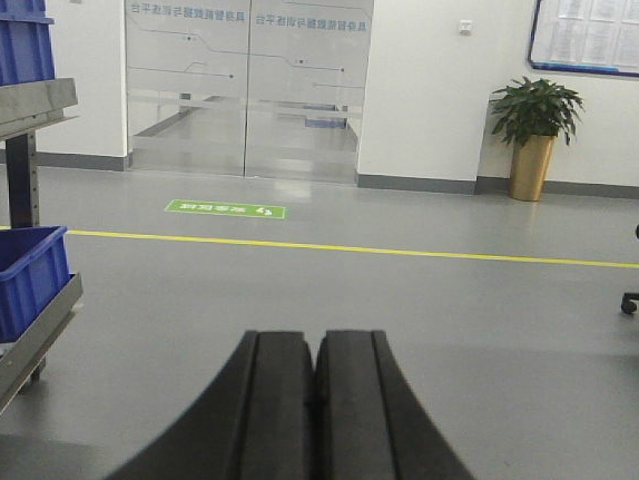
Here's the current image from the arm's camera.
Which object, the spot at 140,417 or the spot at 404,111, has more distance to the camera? My answer is the spot at 404,111.
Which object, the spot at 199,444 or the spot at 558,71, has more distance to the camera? My answer is the spot at 558,71.
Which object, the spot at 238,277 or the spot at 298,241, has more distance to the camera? My answer is the spot at 298,241.
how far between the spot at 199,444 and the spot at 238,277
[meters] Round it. About 2.5 m apart.
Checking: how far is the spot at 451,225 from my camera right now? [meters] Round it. I'd say 3.6 m.
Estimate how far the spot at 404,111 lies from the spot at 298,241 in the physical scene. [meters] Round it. Looks like 1.7 m.
